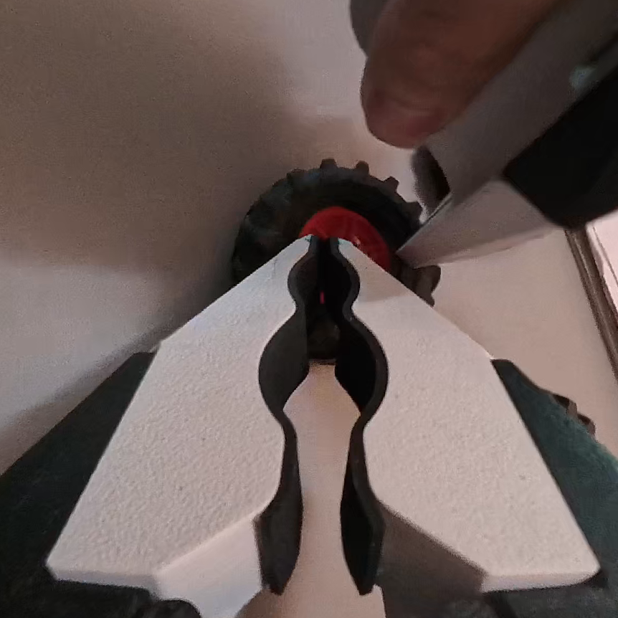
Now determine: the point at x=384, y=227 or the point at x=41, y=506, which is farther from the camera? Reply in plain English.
The farther one is the point at x=384, y=227.
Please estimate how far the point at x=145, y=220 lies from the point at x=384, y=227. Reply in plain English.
Straight line: 2.6 inches.
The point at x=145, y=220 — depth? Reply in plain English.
Close to 6.2 inches.
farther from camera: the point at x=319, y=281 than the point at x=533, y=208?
yes
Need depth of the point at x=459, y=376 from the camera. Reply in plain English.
Approximately 3.6 inches.
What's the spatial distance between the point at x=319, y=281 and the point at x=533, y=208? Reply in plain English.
Looks like 2.0 inches.
